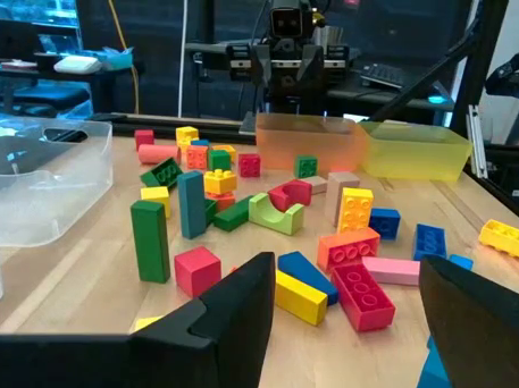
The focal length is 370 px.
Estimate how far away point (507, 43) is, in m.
2.40
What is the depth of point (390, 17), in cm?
315.6
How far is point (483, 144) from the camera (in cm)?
71.3
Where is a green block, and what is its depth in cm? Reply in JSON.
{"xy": [147, 210], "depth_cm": 30.7}
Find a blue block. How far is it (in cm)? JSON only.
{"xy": [293, 264], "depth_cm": 35.7}
